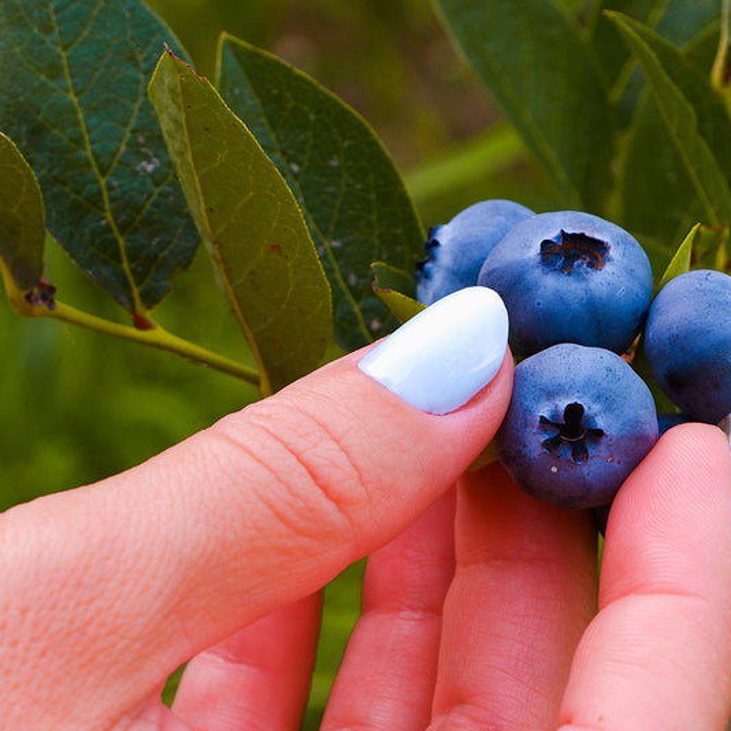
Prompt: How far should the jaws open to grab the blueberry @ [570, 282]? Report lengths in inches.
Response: about 0.6 inches

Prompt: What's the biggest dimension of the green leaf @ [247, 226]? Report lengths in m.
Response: about 0.035 meters

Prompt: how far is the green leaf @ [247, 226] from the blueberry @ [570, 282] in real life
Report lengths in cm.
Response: about 3.4 centimeters

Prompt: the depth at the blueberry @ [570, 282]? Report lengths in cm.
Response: about 16.7 centimeters

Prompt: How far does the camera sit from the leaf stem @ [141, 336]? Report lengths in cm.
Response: about 19.6 centimeters

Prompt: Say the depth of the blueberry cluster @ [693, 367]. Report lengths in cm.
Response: about 16.7 centimeters

